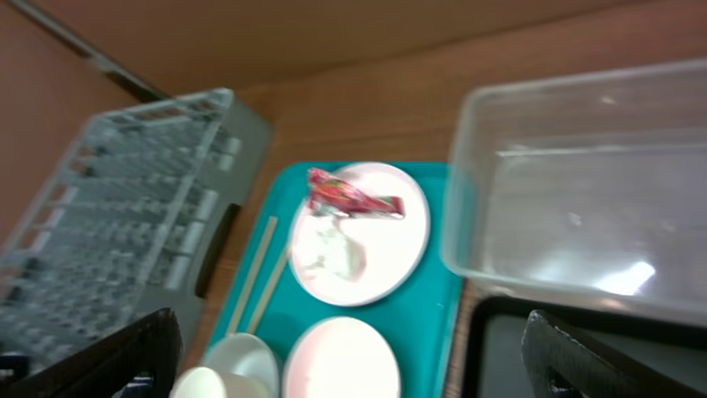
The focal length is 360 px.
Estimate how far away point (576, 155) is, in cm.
37.4
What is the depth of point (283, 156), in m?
0.604
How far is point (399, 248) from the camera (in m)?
0.413
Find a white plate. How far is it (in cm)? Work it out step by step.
Location: (343, 365)
Edges: (289, 357), (393, 357)
Apparent size = 393 - 289 = 104 px
Physical size ≈ 10.7 cm
Distance = focal length · physical size / apparent size = 360 · 10.7 / 104 = 37.0 cm
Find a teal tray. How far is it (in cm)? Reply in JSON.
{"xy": [413, 315], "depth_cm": 38.0}
